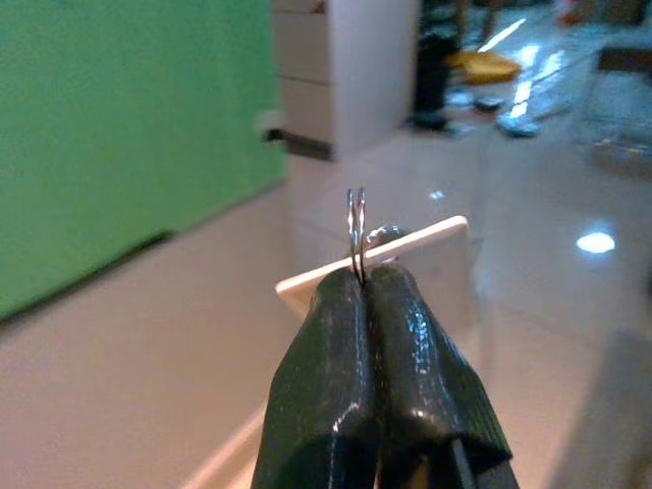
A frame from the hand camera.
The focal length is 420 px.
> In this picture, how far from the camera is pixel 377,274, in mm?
85 millimetres
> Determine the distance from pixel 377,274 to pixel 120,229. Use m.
0.395 metres
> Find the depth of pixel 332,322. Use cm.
6.8 centimetres
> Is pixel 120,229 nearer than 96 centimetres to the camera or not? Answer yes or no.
Yes
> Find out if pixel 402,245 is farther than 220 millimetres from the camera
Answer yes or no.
No
